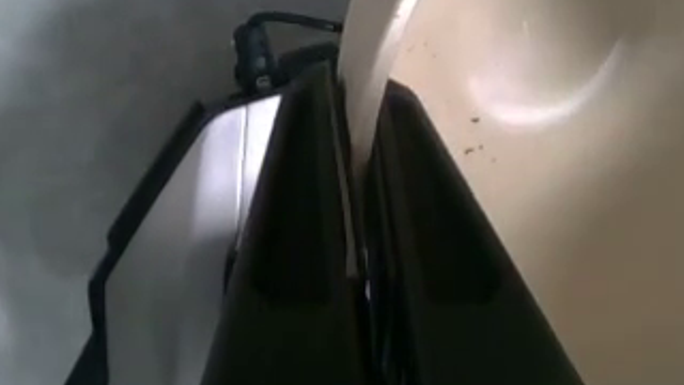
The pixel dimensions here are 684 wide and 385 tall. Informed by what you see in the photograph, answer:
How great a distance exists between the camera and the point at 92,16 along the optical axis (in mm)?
619

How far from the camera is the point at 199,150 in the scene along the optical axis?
45.7cm

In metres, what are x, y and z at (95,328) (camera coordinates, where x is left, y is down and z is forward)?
(0.175, 0.095, 0.491)

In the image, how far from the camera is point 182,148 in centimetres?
46.0

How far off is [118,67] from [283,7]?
16.9 cm

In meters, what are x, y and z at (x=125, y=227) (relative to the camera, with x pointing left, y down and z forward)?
(0.152, 0.024, 0.480)

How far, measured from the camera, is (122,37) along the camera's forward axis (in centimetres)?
63.4

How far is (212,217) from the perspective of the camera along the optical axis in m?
0.47

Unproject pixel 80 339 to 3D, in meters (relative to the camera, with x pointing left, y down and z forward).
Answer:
(0.281, 0.156, 0.743)

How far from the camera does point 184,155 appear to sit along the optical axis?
457 mm

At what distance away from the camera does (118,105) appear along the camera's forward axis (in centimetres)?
65.5

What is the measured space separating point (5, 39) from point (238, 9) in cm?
21.6

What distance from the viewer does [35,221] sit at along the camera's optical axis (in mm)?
677

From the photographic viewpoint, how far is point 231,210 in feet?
1.55
